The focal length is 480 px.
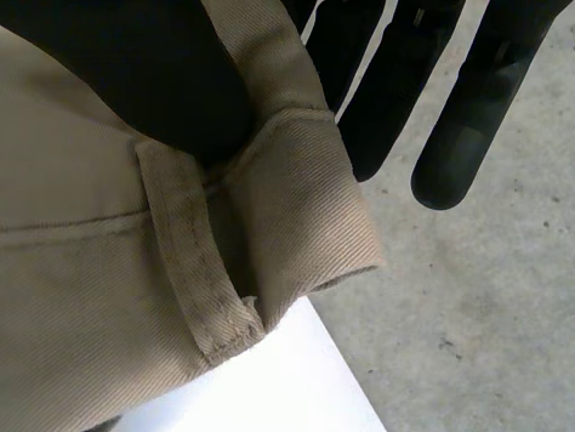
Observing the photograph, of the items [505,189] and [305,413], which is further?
[505,189]

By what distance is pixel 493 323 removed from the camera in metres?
0.504

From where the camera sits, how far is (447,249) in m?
0.519

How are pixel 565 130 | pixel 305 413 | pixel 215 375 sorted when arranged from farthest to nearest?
1. pixel 565 130
2. pixel 305 413
3. pixel 215 375

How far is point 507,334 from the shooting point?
0.499 metres

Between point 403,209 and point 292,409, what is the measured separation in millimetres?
265

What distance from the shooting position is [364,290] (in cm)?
54.4

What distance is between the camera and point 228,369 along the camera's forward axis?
0.999 ft

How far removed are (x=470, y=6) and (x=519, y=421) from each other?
448 mm

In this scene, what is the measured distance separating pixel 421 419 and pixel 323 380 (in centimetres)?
15.3

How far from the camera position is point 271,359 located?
37.1cm

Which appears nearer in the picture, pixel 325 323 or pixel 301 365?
pixel 301 365

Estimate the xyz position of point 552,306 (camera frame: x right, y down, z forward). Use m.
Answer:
(0.273, 0.093, 0.488)

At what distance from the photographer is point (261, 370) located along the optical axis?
34.5cm

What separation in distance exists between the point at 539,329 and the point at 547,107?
0.763 ft

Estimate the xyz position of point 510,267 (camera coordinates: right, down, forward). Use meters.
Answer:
(0.235, 0.054, 0.500)

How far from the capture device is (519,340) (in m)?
0.496
